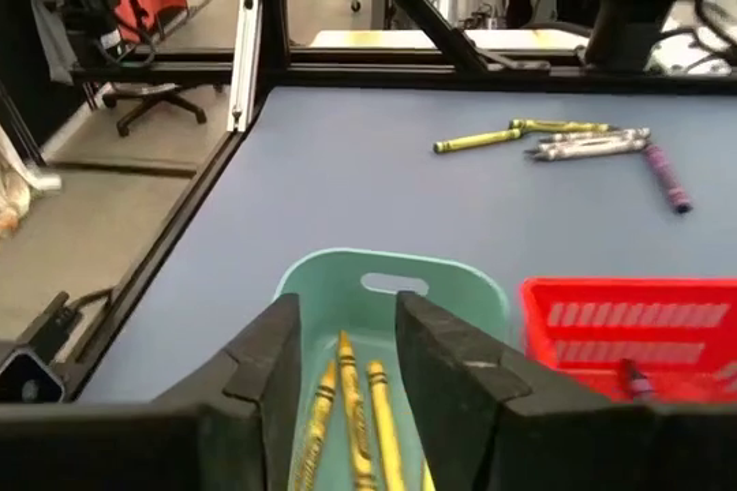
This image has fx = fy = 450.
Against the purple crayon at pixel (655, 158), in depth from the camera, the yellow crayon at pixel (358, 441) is closer.
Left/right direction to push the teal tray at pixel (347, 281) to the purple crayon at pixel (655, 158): right.
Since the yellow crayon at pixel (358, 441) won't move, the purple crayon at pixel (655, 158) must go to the left in the image to meet it.
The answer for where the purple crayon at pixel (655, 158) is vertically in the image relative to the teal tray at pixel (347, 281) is up.
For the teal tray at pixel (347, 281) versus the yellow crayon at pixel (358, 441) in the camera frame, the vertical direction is up.
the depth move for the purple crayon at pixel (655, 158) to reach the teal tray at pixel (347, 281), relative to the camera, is closer
